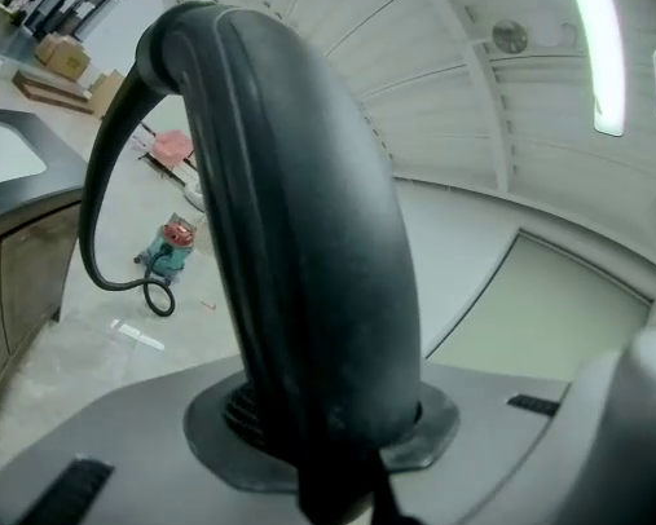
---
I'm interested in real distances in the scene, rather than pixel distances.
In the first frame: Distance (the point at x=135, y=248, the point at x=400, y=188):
11 feet
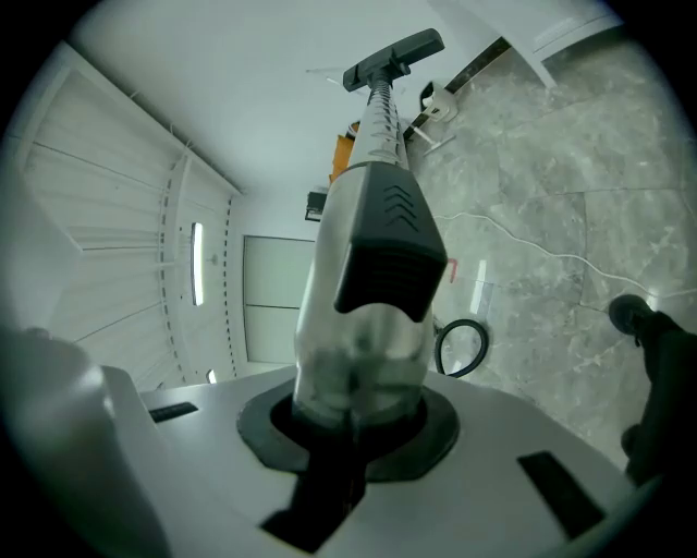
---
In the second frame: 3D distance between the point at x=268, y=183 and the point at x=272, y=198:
2 feet
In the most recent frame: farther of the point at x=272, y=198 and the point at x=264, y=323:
the point at x=264, y=323
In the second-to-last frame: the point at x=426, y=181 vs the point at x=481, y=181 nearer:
the point at x=481, y=181
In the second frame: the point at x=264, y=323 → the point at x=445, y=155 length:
15 feet
